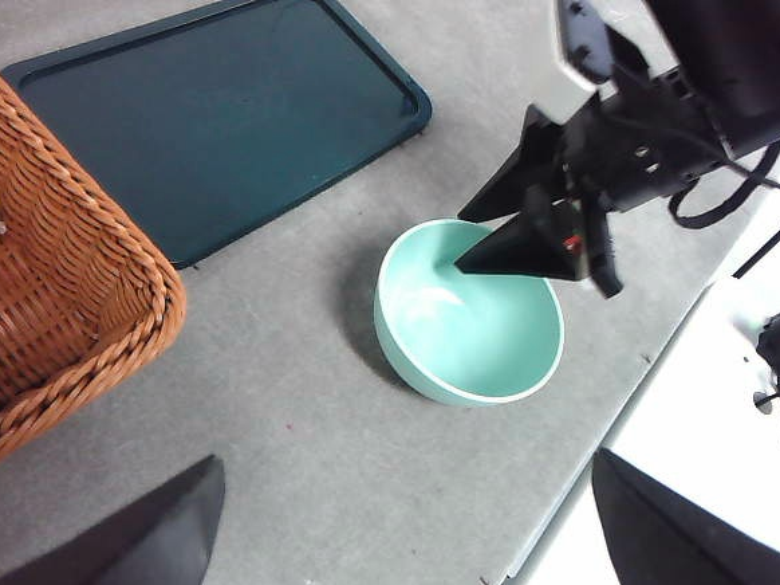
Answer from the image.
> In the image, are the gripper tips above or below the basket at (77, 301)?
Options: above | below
below
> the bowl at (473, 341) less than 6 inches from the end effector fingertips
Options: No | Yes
No
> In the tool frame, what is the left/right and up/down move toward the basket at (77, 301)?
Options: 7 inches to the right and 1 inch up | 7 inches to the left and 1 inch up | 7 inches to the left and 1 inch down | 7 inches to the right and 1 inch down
7 inches to the left and 1 inch down
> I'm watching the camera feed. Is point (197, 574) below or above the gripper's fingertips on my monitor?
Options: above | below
below
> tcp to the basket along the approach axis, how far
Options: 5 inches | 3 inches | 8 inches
8 inches
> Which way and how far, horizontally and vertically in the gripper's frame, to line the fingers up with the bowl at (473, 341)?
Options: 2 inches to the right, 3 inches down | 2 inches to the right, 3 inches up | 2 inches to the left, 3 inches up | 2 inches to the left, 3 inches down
2 inches to the right, 3 inches down
